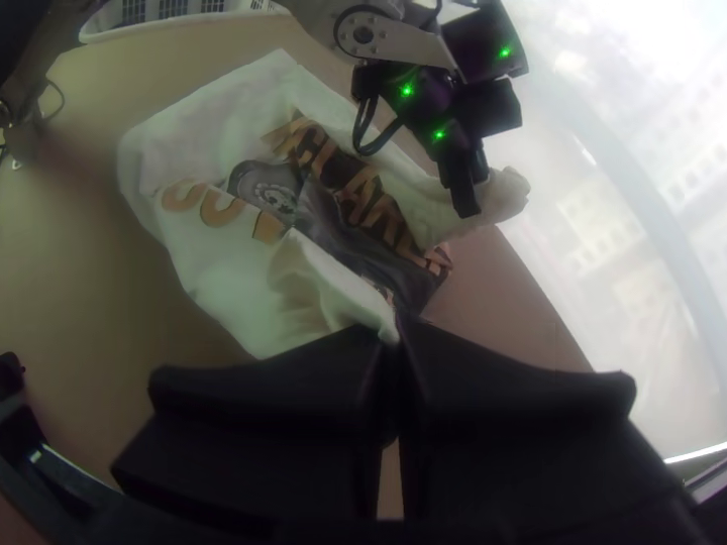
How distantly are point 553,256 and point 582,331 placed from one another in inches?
7.99

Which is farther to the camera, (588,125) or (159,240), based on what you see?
(588,125)

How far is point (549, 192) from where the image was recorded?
656 mm

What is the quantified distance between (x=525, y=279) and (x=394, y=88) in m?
0.402

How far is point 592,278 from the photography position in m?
0.644

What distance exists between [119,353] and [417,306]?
351mm

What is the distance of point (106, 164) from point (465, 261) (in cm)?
54.0

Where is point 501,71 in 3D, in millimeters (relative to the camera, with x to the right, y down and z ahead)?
(109, -160, 228)

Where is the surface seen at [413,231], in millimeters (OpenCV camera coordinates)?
(66, -54, 457)

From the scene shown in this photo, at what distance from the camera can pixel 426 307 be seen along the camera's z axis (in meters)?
0.440

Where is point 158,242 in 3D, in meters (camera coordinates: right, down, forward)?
(-0.242, -0.028, 0.355)

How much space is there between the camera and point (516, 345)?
1.514 ft

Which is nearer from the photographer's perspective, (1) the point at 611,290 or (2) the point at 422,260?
(2) the point at 422,260

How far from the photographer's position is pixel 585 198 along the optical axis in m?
0.593

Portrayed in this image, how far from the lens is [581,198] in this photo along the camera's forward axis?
1.971ft

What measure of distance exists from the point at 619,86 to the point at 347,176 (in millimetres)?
522

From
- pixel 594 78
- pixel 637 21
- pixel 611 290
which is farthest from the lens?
pixel 611 290

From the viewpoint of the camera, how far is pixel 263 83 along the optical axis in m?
0.523

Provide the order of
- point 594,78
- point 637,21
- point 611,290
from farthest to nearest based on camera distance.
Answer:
point 611,290, point 594,78, point 637,21

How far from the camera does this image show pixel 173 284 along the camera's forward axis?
344 millimetres

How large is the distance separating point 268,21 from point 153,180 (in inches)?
20.34

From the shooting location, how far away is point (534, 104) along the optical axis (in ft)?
1.948

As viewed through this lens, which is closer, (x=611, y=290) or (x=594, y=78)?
(x=594, y=78)
